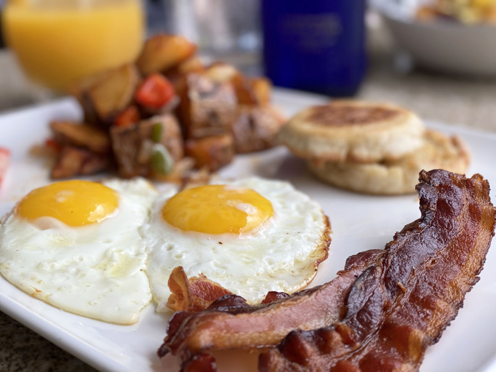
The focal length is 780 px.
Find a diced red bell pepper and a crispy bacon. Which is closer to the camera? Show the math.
Diced red bell pepper: pixel (155, 92), depth ~ 52.2 cm
Crispy bacon: pixel (262, 317), depth ~ 33.1 cm
Compare the depths: 33.1 < 52.2
Answer: crispy bacon
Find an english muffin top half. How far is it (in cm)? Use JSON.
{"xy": [353, 132], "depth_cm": 47.0}
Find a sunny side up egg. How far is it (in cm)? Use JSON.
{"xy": [236, 238], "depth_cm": 39.4}
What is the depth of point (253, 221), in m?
0.401
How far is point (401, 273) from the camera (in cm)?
35.2
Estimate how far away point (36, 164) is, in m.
0.525
